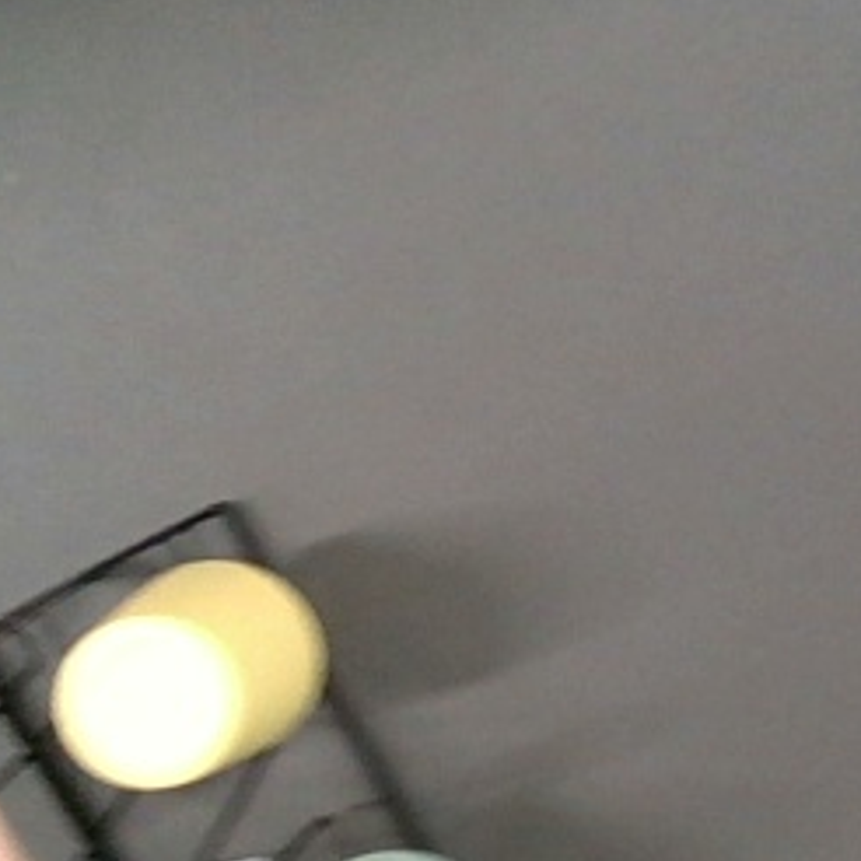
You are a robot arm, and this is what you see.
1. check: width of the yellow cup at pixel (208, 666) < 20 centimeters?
Yes.
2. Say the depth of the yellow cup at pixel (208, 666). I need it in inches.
Estimated at 17.2 inches.
